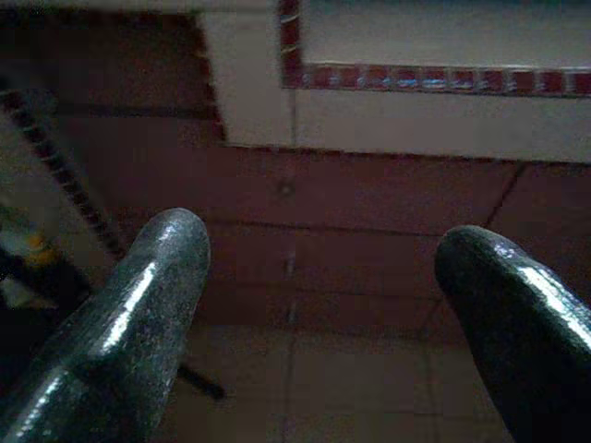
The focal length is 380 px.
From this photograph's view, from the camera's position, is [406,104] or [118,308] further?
[406,104]

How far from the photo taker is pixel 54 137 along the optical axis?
41.4cm

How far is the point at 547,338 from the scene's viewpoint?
6.1 centimetres

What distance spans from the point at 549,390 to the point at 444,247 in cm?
4.1

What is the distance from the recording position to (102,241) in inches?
21.85

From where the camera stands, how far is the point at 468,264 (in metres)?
0.086

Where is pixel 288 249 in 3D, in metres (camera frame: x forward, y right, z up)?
(0.557, -0.013, -0.041)

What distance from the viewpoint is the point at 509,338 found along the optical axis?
7.0 centimetres

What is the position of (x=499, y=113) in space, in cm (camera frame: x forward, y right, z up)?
(27.1, 14.7, 7.9)

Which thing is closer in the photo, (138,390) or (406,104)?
(138,390)

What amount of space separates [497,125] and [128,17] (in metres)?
0.285

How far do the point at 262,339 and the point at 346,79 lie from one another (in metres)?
0.697

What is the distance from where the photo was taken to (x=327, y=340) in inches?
33.29

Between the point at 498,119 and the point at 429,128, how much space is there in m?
0.048

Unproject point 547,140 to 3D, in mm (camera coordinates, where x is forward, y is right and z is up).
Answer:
(286, 192, 63)

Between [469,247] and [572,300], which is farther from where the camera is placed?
[469,247]

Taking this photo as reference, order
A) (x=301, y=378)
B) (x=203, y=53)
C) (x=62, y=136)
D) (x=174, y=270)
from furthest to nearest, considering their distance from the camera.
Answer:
(x=301, y=378), (x=62, y=136), (x=203, y=53), (x=174, y=270)

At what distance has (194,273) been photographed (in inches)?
3.41

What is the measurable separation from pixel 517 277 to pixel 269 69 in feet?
0.769

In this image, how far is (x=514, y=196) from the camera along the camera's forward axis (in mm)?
399

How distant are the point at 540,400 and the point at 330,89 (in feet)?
0.801

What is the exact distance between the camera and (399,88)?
26.4 centimetres

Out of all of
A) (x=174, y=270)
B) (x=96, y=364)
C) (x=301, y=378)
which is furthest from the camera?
(x=301, y=378)
